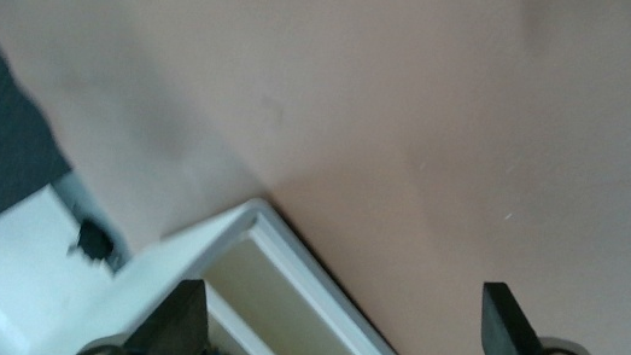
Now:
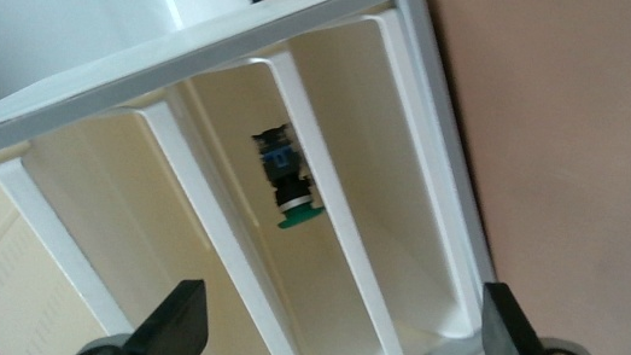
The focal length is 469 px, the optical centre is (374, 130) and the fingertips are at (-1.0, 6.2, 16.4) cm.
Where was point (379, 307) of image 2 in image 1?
out of view
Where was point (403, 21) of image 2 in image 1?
[267, 228]
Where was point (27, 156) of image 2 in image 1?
out of view
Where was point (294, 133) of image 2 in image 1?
[224, 335]
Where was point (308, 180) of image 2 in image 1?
out of view
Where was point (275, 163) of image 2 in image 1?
out of view
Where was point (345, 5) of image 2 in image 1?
[228, 235]
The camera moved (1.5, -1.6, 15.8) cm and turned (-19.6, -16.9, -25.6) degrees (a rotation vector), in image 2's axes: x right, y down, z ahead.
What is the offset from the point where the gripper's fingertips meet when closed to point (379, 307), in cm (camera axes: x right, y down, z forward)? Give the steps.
Same point in image 1: out of view, so can't triangulate
Estimated depth ≈ 30.9 cm
Right of the camera = (x − centre x) × depth ÷ focal length = (379 − 374) × 30.9 ÷ 469 = 0.3 cm
Down from the camera = (y − centre y) × depth ÷ focal length = (307 − 130) × 30.9 ÷ 469 = 11.7 cm
Offset = (right, down, depth) − fingertips = (0.3, 11.7, 30.9) − (-1.0, 6.2, 16.4) = (1.3, 5.5, 14.5) cm
Would closing now pinch that exact spot? no
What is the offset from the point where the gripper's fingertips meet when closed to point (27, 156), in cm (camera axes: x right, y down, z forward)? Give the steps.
Same point in image 1: out of view, so can't triangulate
Estimated depth ≈ 21.8 cm
Right of the camera ≈ -16.3 cm
Down from the camera ≈ 1.2 cm
Offset = (right, down, depth) − fingertips = (-16.3, 1.2, 21.8) − (-1.0, 6.2, 16.4) = (-15.3, -5.0, 5.4) cm
Would closing now pinch that exact spot? no
